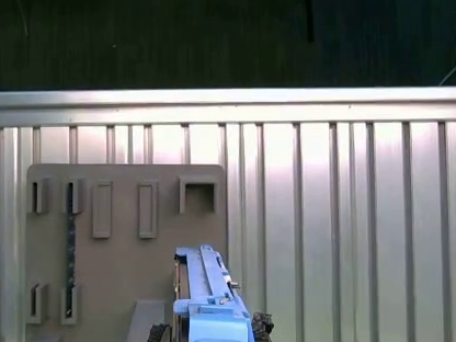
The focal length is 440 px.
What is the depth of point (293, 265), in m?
0.461
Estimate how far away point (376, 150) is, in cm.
46.6
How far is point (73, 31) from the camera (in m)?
1.280
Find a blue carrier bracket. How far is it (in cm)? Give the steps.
Position in the image: (219, 337)
Opposite edges: (188, 336), (251, 329)
Size in pixels = sqrt((251 - 188)^2 + (336 - 329)^2) = 63 px
Actual size ≈ 1.8 cm
Distance from the camera = focal length * actual size / size in pixels = 440 * 1.8 / 63 = 12.6 cm
